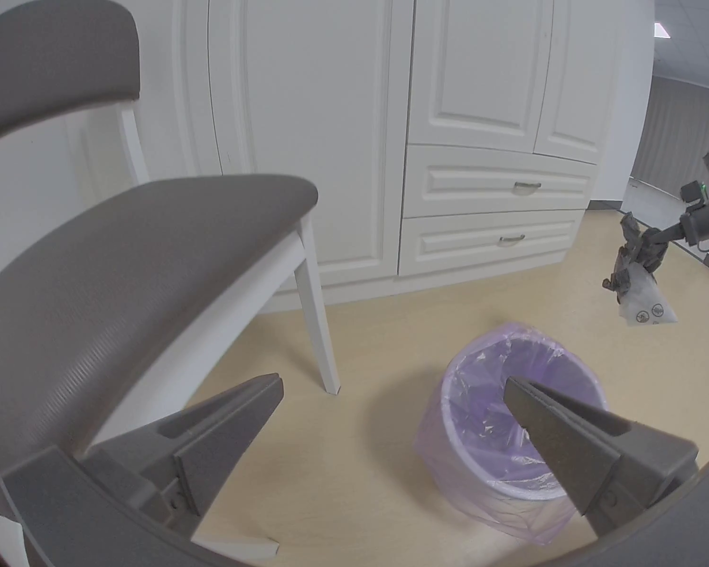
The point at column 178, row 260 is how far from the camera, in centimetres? The depth is 13.6 centimetres.
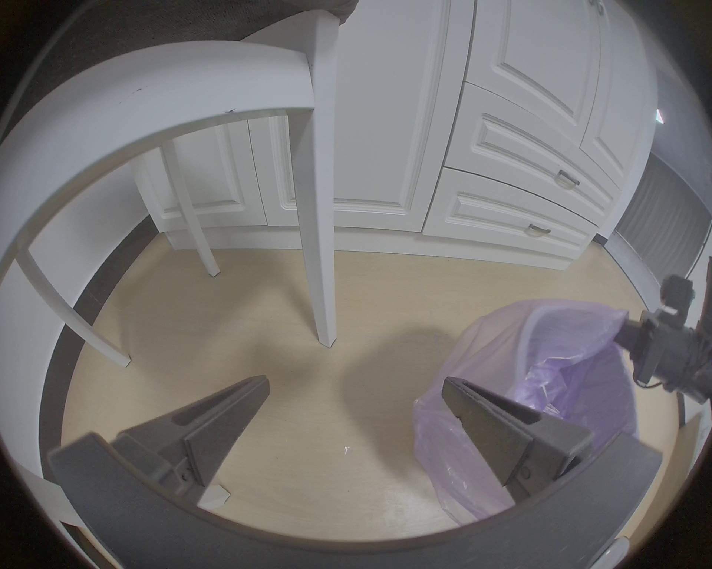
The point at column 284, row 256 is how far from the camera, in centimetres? The depth is 51.5 centimetres.
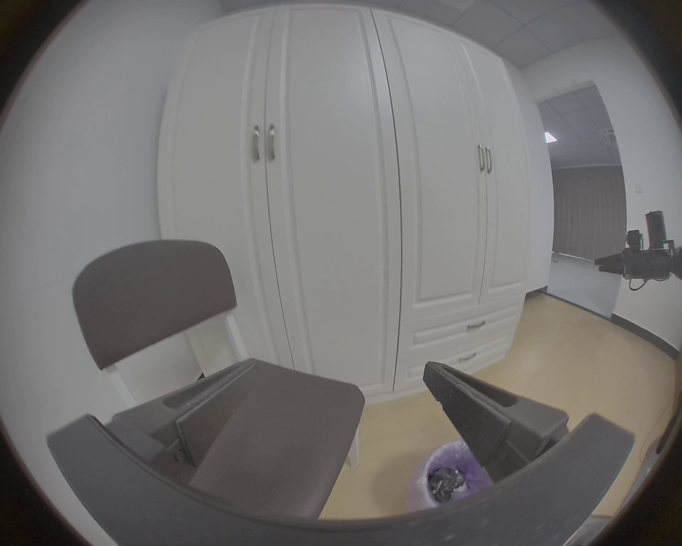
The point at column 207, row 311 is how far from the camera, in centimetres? The depth is 39.3 centimetres.
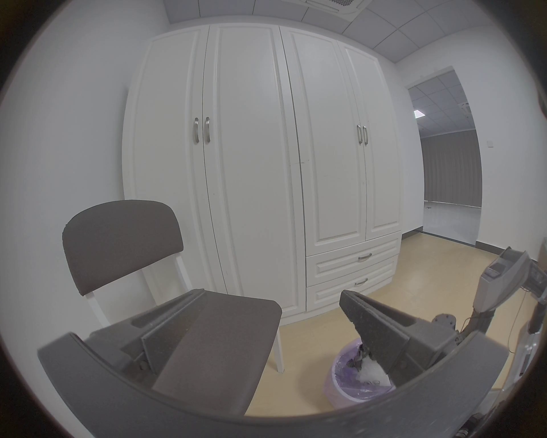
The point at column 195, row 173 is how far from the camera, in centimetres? The depth is 53.4 centimetres.
